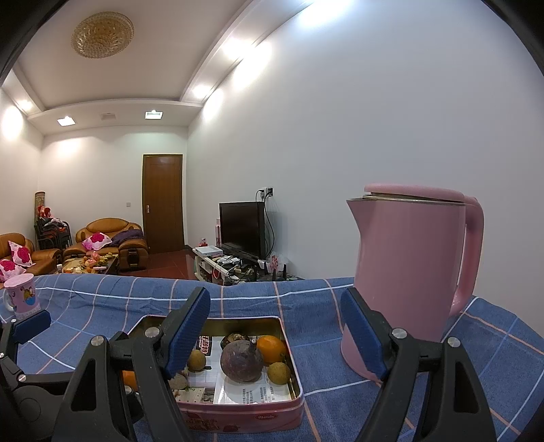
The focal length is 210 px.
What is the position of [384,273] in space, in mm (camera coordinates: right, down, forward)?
(103, 37, 175)

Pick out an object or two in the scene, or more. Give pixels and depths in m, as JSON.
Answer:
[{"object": "pink kettle", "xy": [411, 265], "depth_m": 0.149}]

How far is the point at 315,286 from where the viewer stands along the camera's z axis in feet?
1.107

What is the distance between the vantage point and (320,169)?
1.257 meters

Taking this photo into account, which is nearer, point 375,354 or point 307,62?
point 375,354

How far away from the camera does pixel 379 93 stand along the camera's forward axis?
825 mm

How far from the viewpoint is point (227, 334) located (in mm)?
268

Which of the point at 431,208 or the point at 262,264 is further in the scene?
the point at 262,264

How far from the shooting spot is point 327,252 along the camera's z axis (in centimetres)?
127.1

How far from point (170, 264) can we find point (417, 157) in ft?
11.793

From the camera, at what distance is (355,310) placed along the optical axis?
97 millimetres

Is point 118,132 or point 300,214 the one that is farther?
point 118,132

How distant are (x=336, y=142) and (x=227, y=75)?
237.8 centimetres

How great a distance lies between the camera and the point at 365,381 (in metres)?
0.180

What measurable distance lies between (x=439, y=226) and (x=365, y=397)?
18.6cm

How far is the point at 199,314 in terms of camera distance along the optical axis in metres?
0.097

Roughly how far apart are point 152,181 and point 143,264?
187.0 centimetres

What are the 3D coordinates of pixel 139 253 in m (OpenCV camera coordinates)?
(-2.098, 0.308, 2.777)
